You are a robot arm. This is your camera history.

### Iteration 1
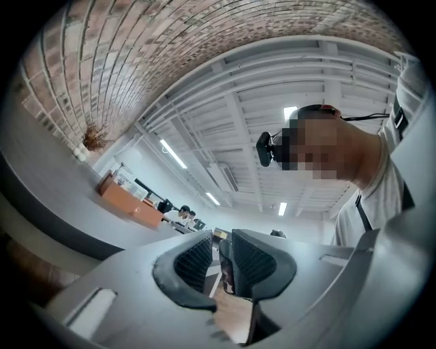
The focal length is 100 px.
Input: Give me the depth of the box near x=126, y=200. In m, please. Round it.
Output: 0.3 m.

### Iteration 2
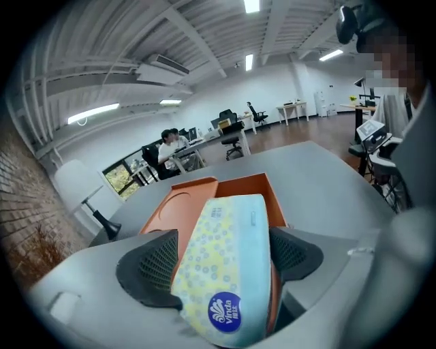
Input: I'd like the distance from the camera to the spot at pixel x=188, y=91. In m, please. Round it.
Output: 3.4 m.
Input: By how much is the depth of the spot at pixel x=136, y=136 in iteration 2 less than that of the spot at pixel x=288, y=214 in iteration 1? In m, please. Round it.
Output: 1.0 m.
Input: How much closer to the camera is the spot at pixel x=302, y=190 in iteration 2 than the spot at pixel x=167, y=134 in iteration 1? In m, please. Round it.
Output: 2.6 m.
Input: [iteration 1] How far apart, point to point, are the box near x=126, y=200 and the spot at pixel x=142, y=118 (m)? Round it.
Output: 3.5 m.
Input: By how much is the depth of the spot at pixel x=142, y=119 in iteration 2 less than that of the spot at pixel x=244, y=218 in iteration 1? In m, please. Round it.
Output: 1.4 m.
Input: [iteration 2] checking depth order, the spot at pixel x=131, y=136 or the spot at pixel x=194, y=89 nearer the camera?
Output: The spot at pixel x=131, y=136.
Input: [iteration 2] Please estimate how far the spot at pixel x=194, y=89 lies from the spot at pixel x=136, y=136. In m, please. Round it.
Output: 3.0 m.
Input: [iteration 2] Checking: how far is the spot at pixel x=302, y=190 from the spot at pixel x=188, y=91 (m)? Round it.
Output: 4.9 m.
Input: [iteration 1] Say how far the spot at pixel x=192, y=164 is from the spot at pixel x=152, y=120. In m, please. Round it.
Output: 1.9 m.
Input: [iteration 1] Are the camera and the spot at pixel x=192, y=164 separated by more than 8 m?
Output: No.
